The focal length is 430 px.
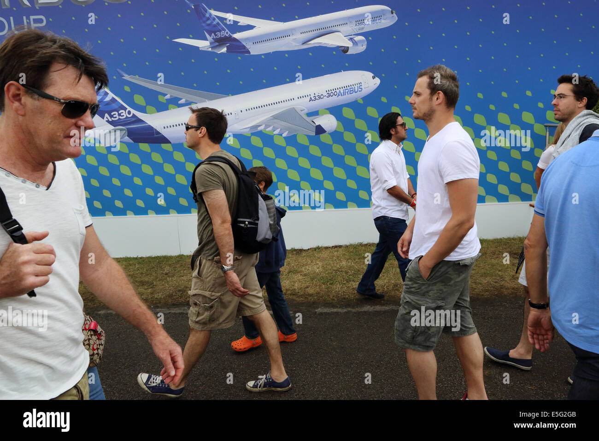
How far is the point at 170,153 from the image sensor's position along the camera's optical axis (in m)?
7.14

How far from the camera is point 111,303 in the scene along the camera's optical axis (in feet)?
5.93

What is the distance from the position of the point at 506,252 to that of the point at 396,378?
14.3ft

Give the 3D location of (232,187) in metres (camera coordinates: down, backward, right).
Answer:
(-0.24, -3.10, -0.49)

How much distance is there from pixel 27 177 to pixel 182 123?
19.1 ft

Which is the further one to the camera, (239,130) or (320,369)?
(239,130)

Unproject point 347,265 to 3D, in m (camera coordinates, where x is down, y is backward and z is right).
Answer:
(0.67, -6.49, 0.72)

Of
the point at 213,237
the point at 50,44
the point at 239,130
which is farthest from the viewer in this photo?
the point at 239,130

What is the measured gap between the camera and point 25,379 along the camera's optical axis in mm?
1350

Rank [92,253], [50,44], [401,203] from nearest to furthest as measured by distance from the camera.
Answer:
[50,44]
[92,253]
[401,203]

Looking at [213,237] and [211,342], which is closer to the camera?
[213,237]

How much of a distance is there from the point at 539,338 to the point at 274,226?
213 cm

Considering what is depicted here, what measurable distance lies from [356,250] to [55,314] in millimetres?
6013

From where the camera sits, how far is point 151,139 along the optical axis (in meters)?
7.08

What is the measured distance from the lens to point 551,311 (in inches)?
75.3

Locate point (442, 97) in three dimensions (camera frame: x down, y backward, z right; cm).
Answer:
(-74, -259, 86)

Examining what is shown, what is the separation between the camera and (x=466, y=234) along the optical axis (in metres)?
2.37

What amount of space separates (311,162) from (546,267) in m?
5.51

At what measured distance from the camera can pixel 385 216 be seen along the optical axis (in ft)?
15.3

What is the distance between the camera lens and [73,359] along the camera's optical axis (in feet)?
4.99
